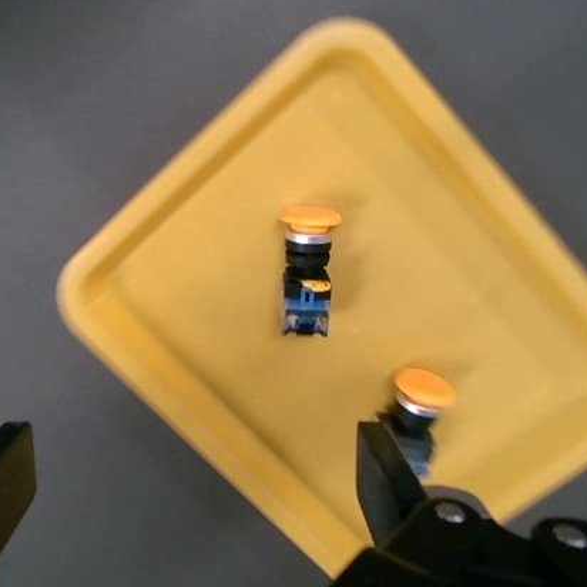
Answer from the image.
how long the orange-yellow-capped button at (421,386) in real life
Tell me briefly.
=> Looks like 1.5 inches.
